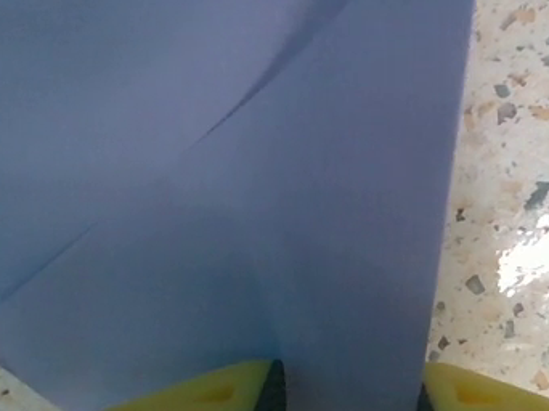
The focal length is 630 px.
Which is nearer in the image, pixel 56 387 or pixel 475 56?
pixel 475 56

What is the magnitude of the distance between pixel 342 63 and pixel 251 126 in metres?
0.017

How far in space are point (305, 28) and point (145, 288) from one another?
0.049 m

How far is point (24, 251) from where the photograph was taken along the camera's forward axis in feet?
0.348

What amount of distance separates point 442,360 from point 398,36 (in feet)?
0.180

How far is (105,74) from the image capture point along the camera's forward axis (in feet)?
0.318

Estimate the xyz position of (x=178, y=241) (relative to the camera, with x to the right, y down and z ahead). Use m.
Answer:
(-0.015, 0.006, 0.102)

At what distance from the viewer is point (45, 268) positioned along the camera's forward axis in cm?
10.6

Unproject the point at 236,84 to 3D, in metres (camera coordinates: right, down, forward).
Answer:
(-0.006, -0.018, 0.095)

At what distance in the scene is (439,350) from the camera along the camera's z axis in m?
0.106

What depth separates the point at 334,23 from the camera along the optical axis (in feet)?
0.298

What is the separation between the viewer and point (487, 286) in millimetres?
102

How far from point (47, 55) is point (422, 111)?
58mm

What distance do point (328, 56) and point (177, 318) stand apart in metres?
0.049

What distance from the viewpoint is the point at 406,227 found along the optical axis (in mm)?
97

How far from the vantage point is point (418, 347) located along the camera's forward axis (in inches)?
3.95

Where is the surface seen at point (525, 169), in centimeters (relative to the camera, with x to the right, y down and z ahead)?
(4.0, -0.6, 9.6)

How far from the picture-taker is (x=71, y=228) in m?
0.104
